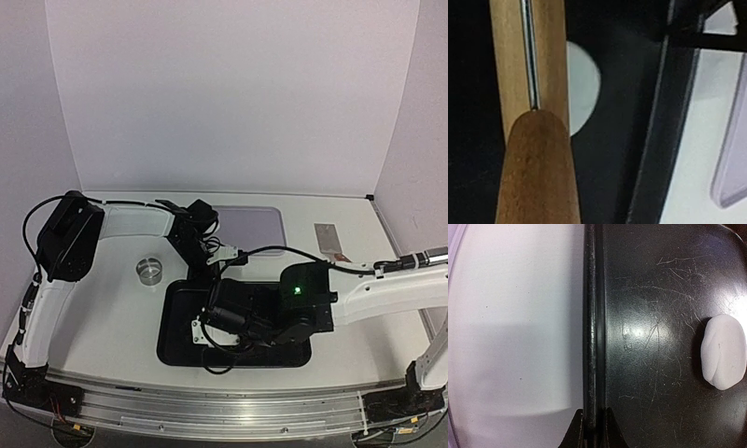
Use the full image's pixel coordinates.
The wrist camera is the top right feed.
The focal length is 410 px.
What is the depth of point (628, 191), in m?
0.32
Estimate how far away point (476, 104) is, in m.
0.23
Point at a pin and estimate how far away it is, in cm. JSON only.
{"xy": [530, 50], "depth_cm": 14.9}
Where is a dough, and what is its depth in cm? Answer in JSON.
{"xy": [585, 90], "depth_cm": 26.8}
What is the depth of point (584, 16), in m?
0.26
